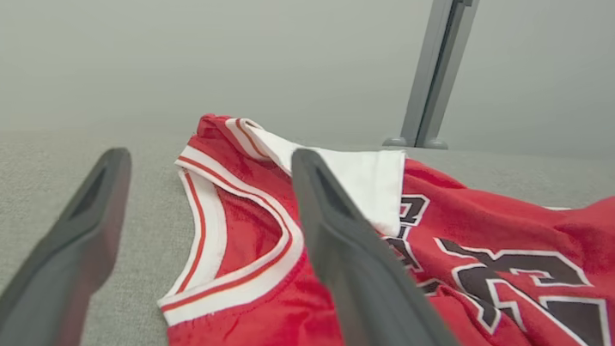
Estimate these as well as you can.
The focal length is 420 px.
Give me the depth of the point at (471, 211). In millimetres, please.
About 297 mm from the camera.
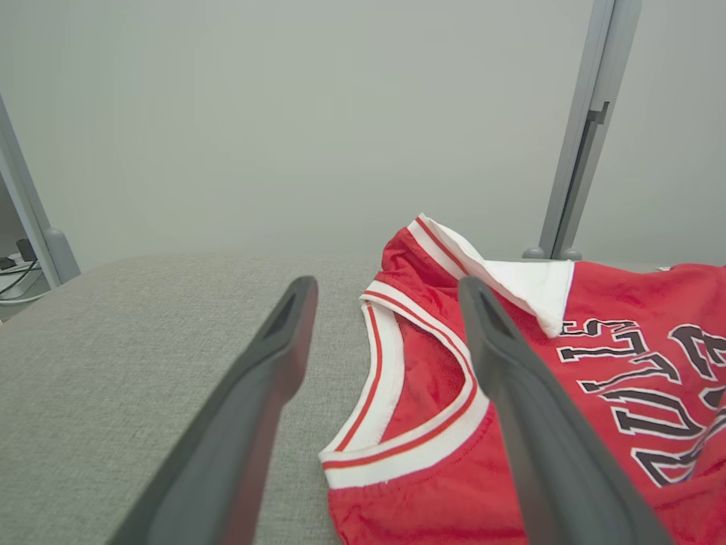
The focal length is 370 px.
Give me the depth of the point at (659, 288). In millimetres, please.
About 289 mm from the camera.
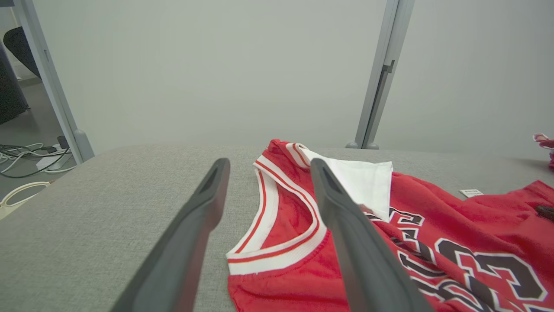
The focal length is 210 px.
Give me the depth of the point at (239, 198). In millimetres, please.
About 264 mm from the camera.
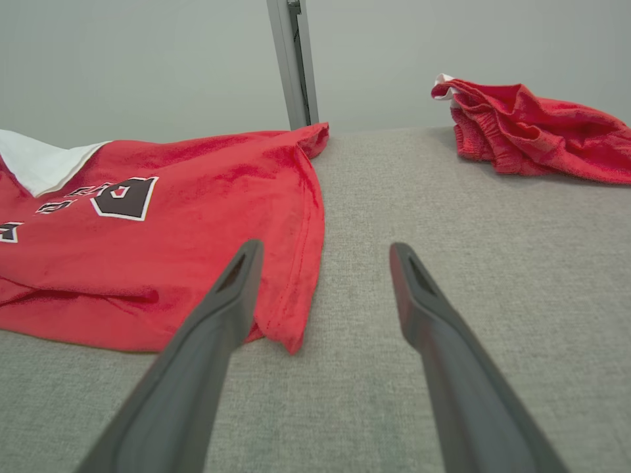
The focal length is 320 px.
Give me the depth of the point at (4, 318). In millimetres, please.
About 199 mm from the camera.
